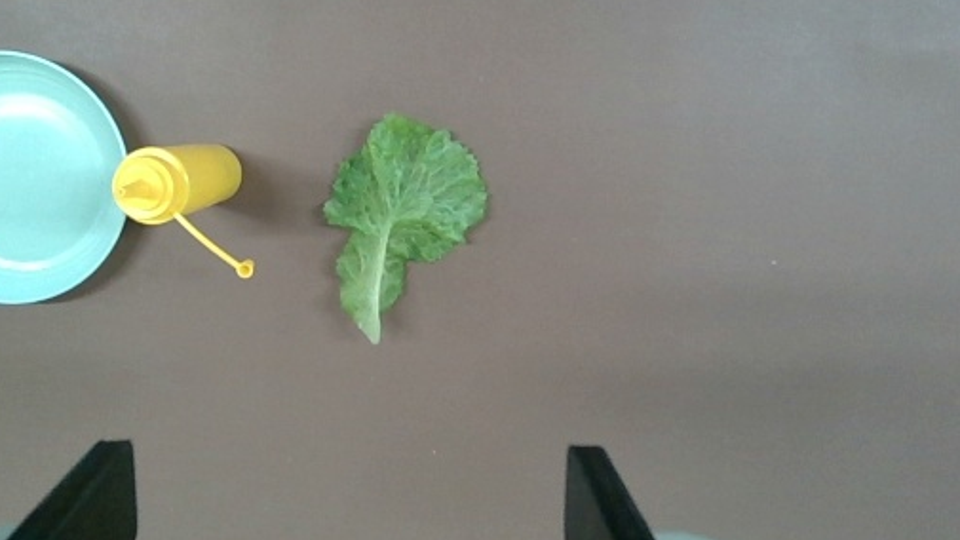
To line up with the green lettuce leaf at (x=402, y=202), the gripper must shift right.
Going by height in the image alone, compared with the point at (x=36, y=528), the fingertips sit higher.
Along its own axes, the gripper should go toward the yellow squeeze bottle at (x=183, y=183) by 124 millimetres left and 33 millimetres up.
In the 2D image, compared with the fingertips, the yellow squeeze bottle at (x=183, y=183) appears higher.
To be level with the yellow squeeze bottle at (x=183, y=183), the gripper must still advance 297 millimetres.
